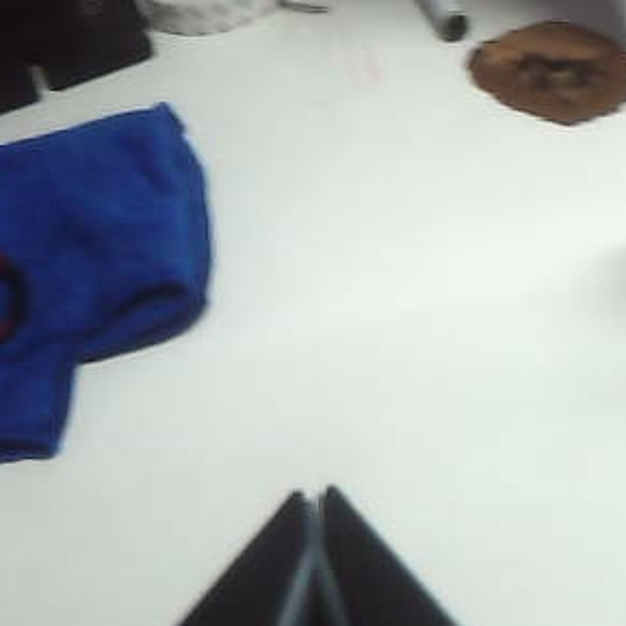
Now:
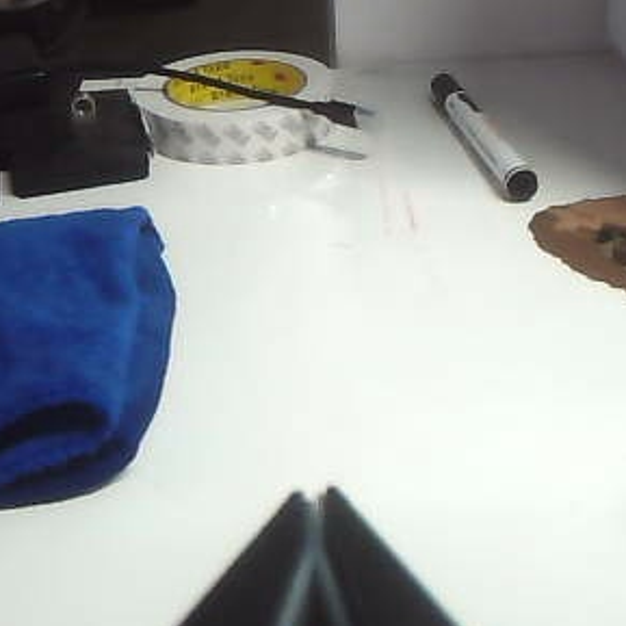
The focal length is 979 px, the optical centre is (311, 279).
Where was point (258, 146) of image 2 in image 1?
[239, 14]
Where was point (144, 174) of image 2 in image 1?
[149, 54]
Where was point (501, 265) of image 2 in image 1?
[445, 105]
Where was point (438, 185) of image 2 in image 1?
[391, 31]
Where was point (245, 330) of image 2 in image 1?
[263, 191]
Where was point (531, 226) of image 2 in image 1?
[467, 64]
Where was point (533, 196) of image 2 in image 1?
[467, 34]
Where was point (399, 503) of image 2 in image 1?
[389, 310]
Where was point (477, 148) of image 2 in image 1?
out of view
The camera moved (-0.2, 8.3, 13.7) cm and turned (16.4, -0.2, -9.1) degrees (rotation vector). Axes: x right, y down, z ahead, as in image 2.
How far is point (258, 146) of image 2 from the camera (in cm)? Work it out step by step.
Same point in image 1: (239, 14)
Lens distortion: small
With the camera's turn undone = (239, 14) rotated by (-16.4, 0.2, 9.1) degrees = (264, 292)
Shift in y = 292 - 146 = 146 px
Pixels from centre = 292 - 279 = 13 px
Depth = (focal length × move down - pixels from centre × move ahead) / shift = (979 × 8.3 - 13 × 13.7) / 146 = (8125.7 - 178.1) / 146 = 7947.6 / 146 = 54.4 cm
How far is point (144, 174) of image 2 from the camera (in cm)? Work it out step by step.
Same point in image 1: (149, 54)
Lens distortion: small
With the camera's turn undone = (149, 54) rotated by (-16.4, 0.2, 9.1) degrees = (171, 315)
Shift in y = 315 - 174 = 141 px
Pixels from centre = 315 - 279 = 36 px
Depth = (focal length × move down - pixels from centre × move ahead) / shift = (979 × 8.3 - 36 × 13.7) / 141 = (8125.7 - 493.2) / 141 = 7632.5 / 141 = 54.1 cm
